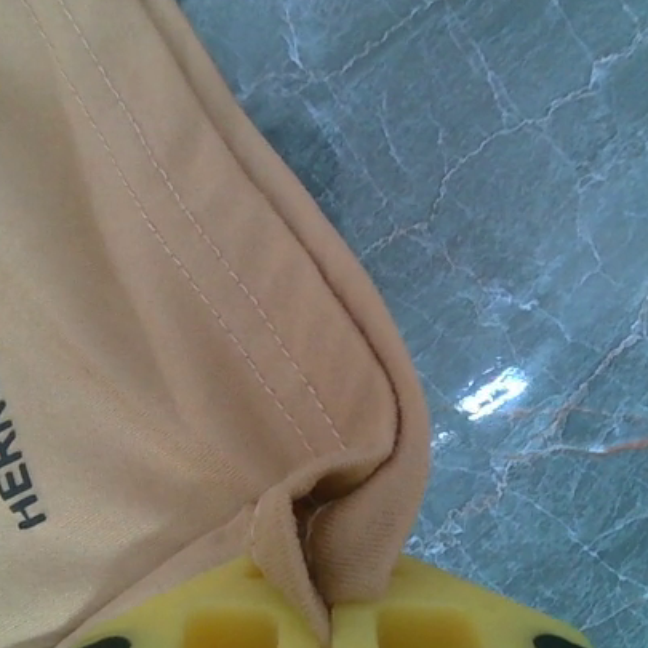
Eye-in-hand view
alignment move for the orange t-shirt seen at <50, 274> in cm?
5.5 cm left, 2.9 cm up

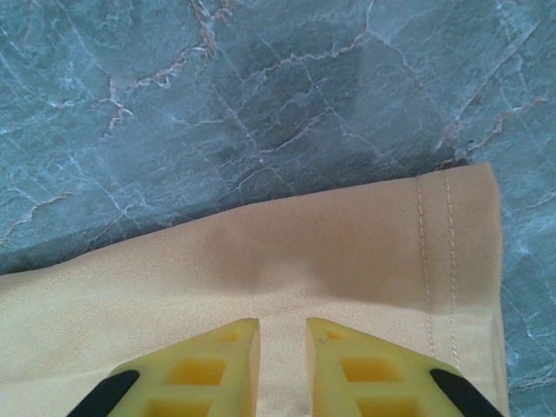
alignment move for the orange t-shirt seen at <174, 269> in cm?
3.3 cm left, 1.1 cm up

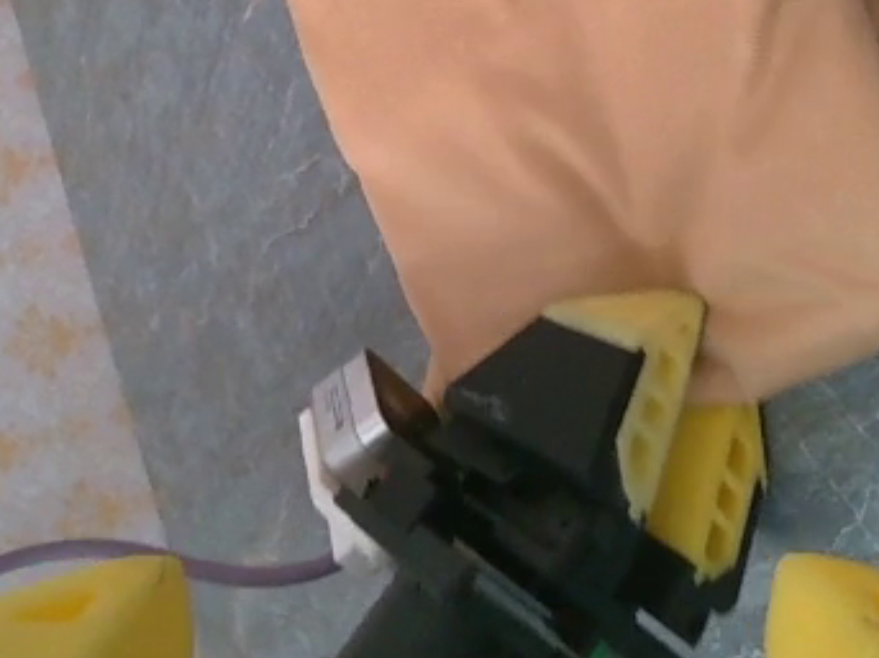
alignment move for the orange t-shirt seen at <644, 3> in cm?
4.2 cm right, 1.3 cm up

